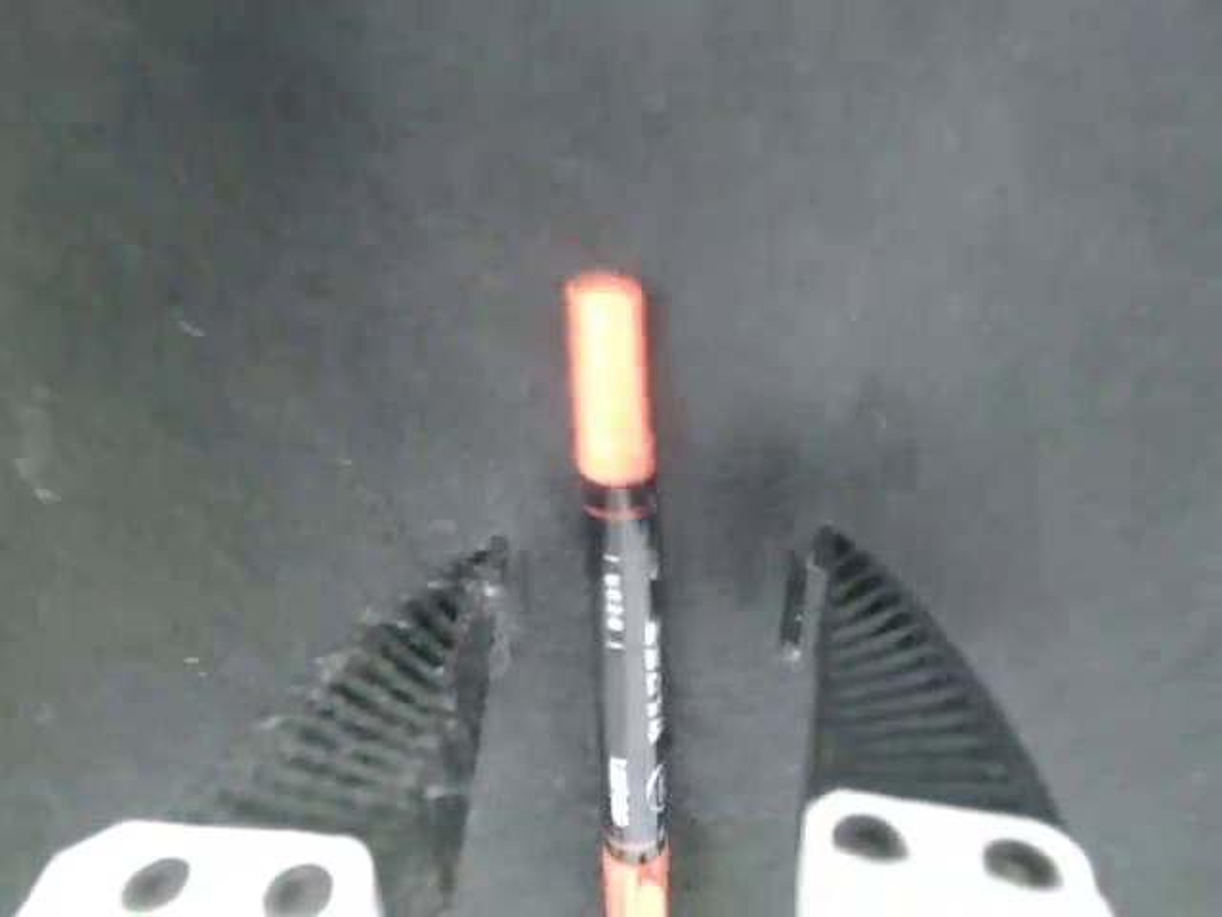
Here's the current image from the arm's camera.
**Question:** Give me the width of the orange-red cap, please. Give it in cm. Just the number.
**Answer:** 1.1

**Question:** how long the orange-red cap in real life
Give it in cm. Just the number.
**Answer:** 3.0

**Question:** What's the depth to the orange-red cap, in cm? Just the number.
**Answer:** 11.8

